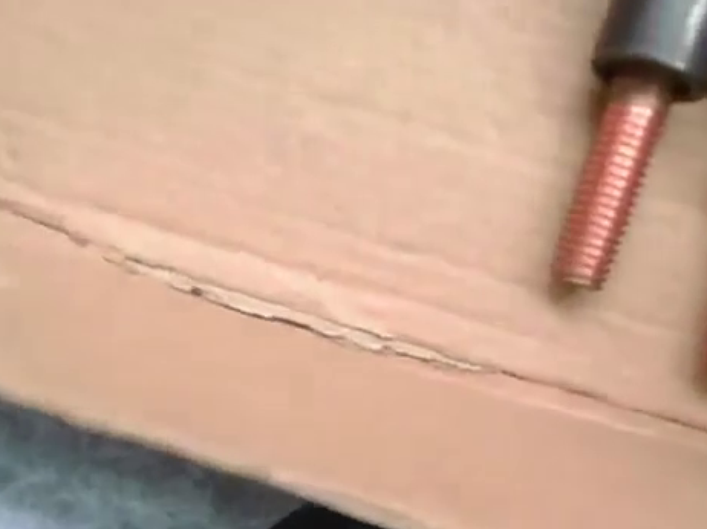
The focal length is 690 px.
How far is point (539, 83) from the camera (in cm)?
10.9
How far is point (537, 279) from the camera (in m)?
0.12
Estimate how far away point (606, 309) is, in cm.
11.6
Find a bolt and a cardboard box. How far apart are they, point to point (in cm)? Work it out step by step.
Bolt: at (635, 115), depth ≈ 10.0 cm
Cardboard box: at (268, 214), depth ≈ 11.3 cm
Offset across the image ≈ 5.7 cm
Depth offset = 11.3 - 10.0 = 1.3 cm
Distance = √(offset across the image² + depth offset²) = √(5.7² + 1.3²) = 5.8 cm
